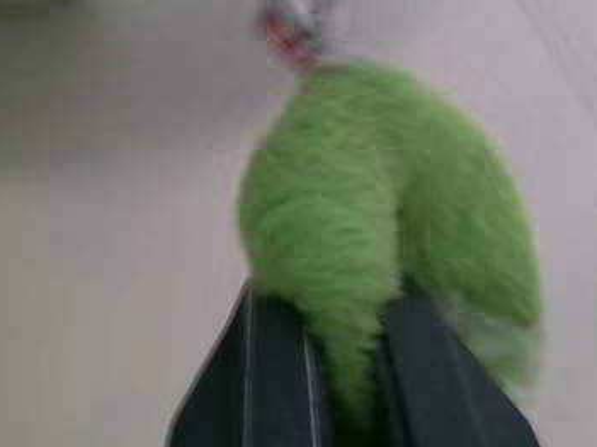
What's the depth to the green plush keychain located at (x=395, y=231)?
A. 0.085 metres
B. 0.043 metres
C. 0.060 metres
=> A. 0.085 metres
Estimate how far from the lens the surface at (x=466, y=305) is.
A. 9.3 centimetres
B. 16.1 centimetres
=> A. 9.3 centimetres
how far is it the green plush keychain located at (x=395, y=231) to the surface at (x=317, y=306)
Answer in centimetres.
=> 1.8 centimetres.
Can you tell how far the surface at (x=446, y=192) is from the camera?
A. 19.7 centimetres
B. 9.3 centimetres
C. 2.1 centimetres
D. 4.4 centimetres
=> B. 9.3 centimetres
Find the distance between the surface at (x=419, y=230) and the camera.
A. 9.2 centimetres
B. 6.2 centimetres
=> A. 9.2 centimetres
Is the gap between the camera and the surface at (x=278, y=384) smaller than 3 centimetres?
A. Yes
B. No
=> B. No
